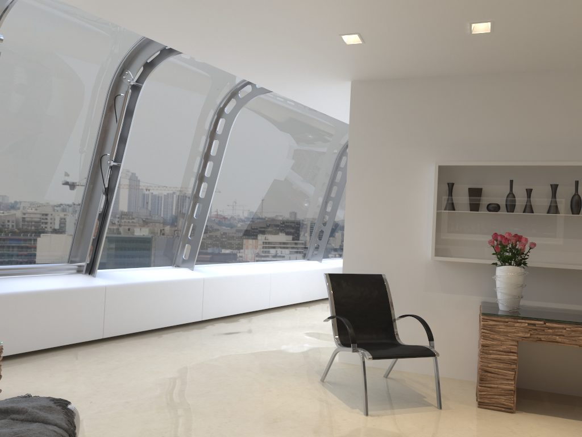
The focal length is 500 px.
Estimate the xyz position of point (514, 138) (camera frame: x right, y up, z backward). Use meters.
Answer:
(2.07, 0.74, -4.67)

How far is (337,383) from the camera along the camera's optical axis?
4.46 meters

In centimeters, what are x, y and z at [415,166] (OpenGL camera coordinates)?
(123, 51, -498)

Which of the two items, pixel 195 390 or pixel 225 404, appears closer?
pixel 225 404

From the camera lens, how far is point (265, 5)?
3537 mm

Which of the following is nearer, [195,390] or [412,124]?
[195,390]

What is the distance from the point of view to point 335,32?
3954mm

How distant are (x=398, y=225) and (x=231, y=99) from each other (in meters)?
2.95

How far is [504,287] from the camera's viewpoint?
4.12 metres

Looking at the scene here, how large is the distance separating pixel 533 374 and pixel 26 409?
413 centimetres

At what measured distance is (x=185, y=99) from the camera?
20.3 ft

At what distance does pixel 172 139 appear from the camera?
6289mm

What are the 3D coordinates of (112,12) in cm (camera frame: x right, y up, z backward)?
(-134, 154, -379)

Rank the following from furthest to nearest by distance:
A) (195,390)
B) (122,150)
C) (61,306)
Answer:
1. (122,150)
2. (61,306)
3. (195,390)

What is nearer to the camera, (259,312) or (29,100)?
(29,100)

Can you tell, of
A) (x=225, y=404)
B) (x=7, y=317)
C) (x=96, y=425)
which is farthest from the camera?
(x=7, y=317)

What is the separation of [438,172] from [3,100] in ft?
13.3

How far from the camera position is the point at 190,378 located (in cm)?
441

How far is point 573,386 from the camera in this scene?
175 inches

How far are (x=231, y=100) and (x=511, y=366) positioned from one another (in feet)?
15.0

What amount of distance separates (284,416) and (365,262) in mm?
1966

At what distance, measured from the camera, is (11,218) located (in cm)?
498

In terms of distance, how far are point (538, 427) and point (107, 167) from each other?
183 inches
